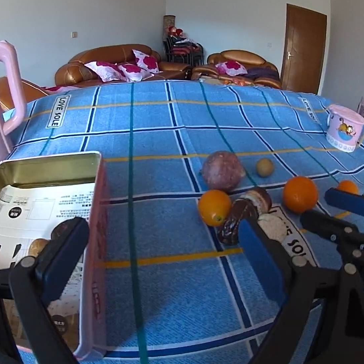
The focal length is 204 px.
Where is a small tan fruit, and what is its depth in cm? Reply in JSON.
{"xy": [264, 167], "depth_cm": 24.9}
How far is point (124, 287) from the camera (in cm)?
13.9
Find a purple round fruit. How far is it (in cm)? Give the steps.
Pixel: (222, 171)
Edge pixels: (213, 152), (231, 190)
Size in pixels = sqrt((231 - 213)^2 + (190 - 152)^2) = 42 px
Actual size: about 4.7 cm
Depth = focal length * actual size / size in pixels = 204 * 4.7 / 42 = 22.8 cm
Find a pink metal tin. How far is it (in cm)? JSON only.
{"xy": [97, 202], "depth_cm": 16.3}
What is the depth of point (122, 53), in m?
2.68
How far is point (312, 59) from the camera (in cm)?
287.0
